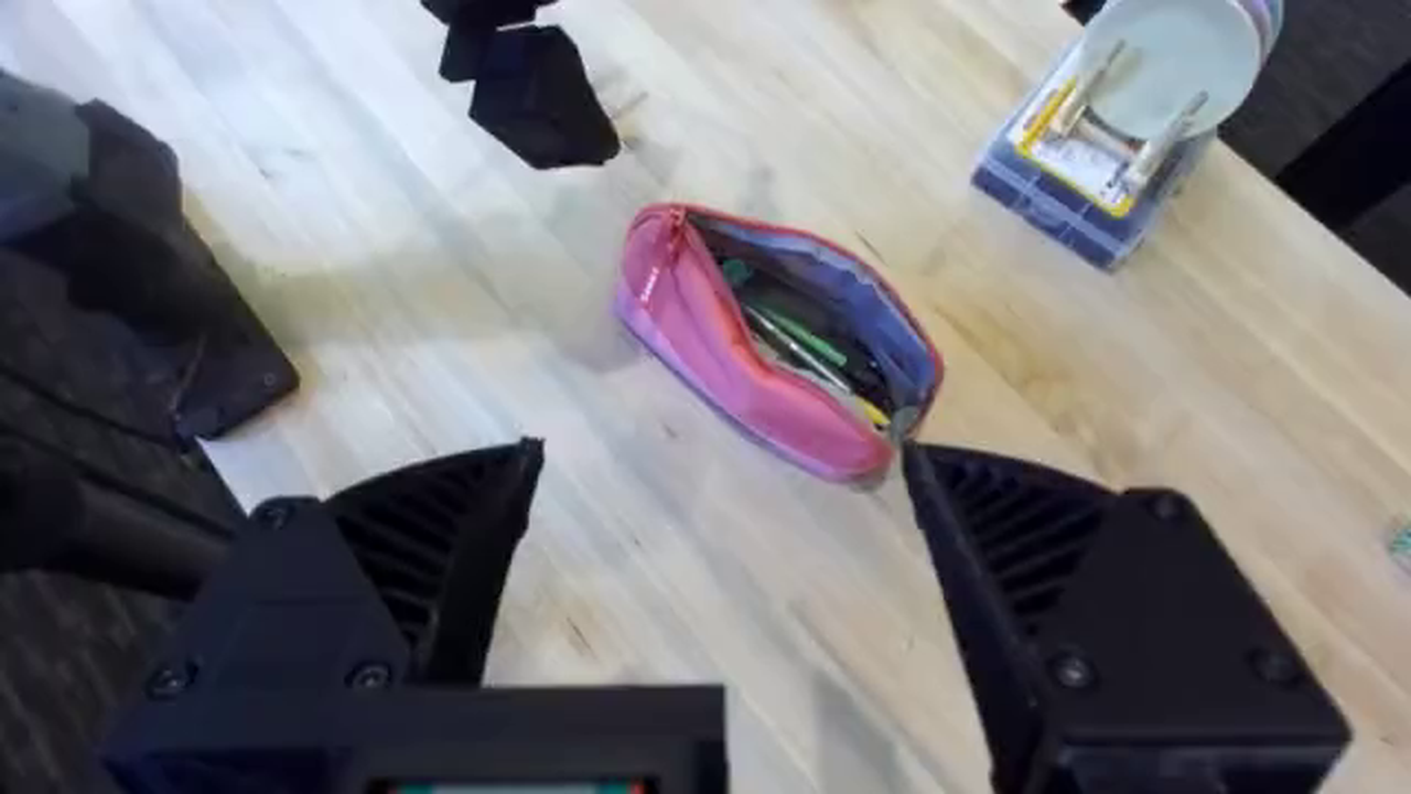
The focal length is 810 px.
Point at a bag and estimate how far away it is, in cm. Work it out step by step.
Location: (785, 362)
Endpoints: (635, 218), (914, 427)
Size in the image = √((914 − 635)² + (427 − 218)²) = 349 px
Actual size ≈ 22.6 cm
Distance from the camera = focal length × actual size ÷ size in the image = 810 × 22.6 ÷ 349 = 52.5 cm
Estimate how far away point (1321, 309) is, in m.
0.625
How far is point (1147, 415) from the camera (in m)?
0.579
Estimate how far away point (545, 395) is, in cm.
54.8
